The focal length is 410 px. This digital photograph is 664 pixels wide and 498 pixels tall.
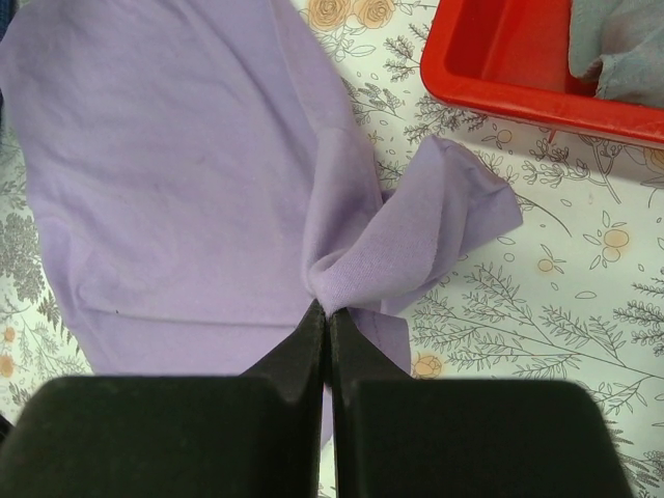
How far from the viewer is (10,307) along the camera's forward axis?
19.33 inches

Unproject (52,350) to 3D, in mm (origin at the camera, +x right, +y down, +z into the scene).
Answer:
(-319, 110, 459)

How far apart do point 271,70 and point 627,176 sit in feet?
0.898

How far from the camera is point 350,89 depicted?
1.040 feet

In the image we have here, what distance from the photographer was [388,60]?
305mm

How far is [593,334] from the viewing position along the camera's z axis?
0.826ft

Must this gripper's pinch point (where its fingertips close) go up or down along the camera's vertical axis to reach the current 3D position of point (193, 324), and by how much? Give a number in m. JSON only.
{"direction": "down", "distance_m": 0.046}

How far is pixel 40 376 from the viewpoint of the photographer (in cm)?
46.7

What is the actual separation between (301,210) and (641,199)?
0.230 m

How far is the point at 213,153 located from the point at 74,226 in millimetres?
198

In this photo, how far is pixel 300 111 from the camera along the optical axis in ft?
1.090

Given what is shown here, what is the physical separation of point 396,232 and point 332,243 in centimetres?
4.8

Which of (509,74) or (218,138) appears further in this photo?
(218,138)

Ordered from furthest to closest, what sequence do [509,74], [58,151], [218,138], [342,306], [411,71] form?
[58,151] > [218,138] > [411,71] > [509,74] > [342,306]

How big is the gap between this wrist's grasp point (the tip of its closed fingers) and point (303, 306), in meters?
0.185

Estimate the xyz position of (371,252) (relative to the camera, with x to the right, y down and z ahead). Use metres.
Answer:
(0.015, 0.000, 0.151)

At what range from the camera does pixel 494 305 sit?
0.903 feet

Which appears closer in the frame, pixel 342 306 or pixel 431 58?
pixel 342 306

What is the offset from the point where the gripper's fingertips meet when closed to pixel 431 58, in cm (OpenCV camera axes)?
(5.4, -12.3, 6.6)

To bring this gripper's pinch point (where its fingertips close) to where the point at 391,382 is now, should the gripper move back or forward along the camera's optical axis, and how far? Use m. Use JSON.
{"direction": "back", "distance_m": 0.115}

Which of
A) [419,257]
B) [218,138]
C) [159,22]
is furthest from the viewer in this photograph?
[159,22]

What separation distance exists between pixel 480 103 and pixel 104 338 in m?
0.409

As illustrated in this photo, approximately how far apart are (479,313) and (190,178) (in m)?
0.278

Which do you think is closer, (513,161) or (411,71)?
(513,161)

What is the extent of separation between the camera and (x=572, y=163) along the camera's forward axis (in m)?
0.257

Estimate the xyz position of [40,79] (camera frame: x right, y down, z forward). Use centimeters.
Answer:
(-33.9, -20.3, 46.8)

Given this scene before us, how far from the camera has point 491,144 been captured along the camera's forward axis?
276 mm
